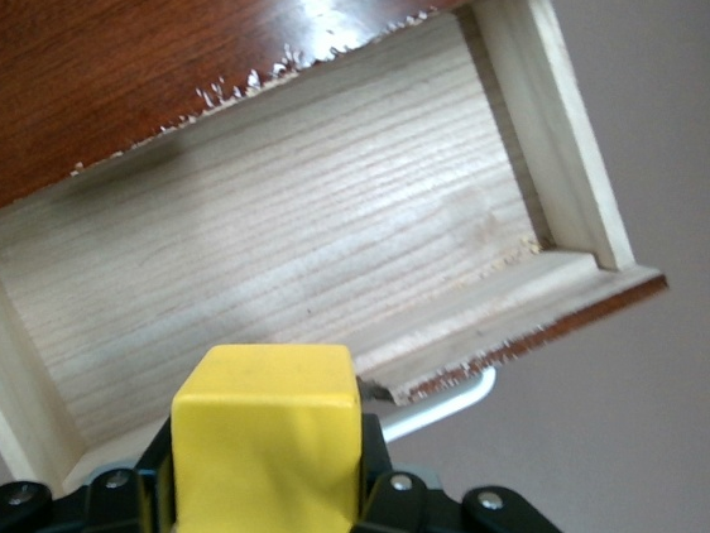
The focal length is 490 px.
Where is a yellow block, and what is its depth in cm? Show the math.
Pixel: (268, 414)
Opposite edges: (173, 454), (360, 454)
Span in the image = 360 - 173 = 187 px
True span ≈ 5.0 cm
Depth = focal length * true span / span in the image = 490 * 5.0 / 187 = 13.1 cm
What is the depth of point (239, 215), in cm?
27.7
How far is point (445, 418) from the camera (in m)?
0.42
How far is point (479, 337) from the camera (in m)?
0.24
